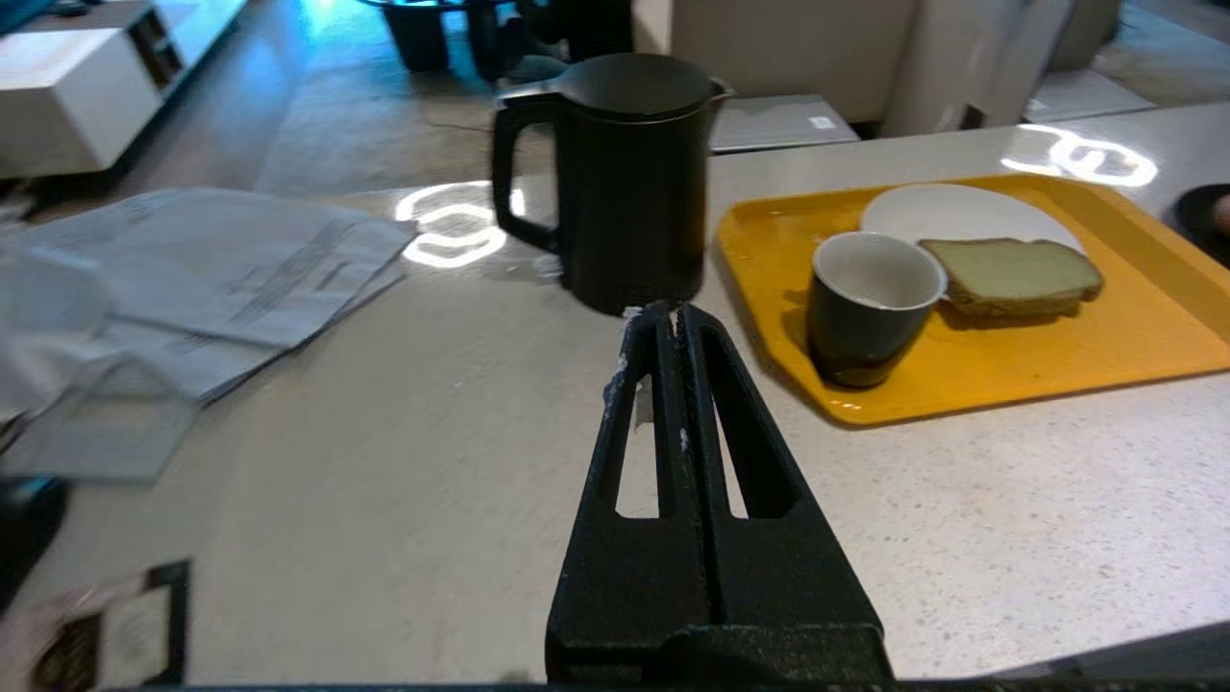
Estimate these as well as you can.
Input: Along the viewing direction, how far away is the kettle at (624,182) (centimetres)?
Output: About 48.9 centimetres
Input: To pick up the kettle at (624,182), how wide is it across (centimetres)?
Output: About 18.2 centimetres
